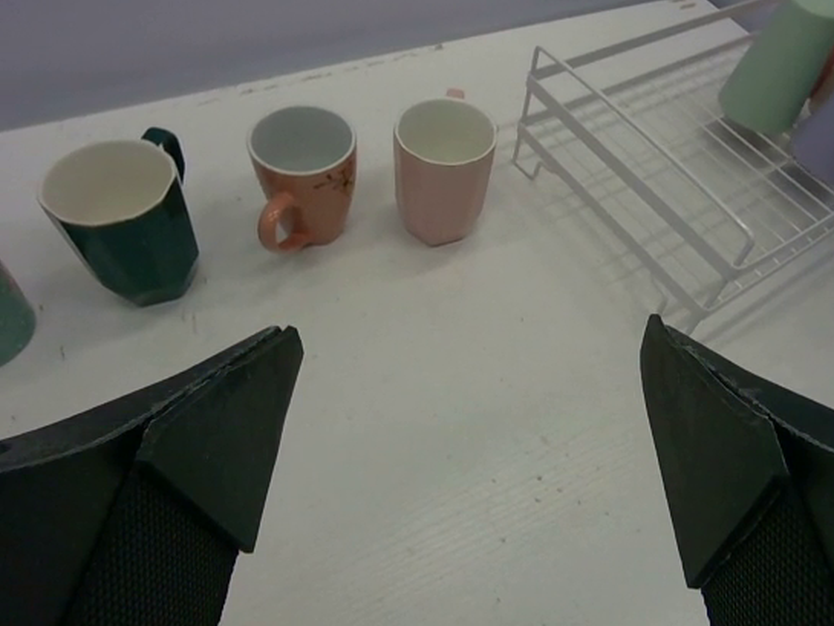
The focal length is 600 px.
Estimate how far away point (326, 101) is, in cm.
64.0
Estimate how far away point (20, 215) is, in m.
0.502
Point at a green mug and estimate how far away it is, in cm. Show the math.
Position in the image: (110, 196)
Edges: (101, 143), (145, 305)
Size in pixels = √((145 - 101)² + (305 - 143)²) = 168 px
True size ≈ 12.2 cm
Depth = focal length · true size / size in pixels = 600 · 12.2 / 168 = 43.6 cm
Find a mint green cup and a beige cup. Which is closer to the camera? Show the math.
Mint green cup: at (764, 97), depth ≈ 60.7 cm
Beige cup: at (444, 135), depth ≈ 50.9 cm
Compare the depths: 50.9 < 60.7
Closer to the camera: beige cup
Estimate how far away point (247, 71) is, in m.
0.675
